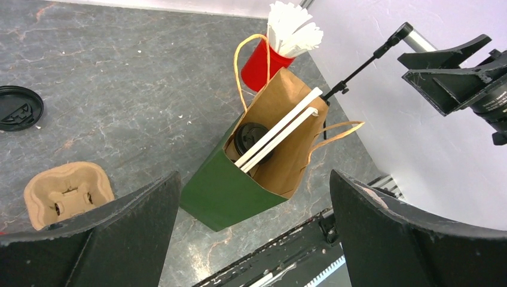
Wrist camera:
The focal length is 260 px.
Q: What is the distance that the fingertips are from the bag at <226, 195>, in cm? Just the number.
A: 25.5
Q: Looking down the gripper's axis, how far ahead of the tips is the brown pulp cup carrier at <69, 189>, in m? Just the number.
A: 0.132
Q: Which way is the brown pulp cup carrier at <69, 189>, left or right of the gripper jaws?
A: left
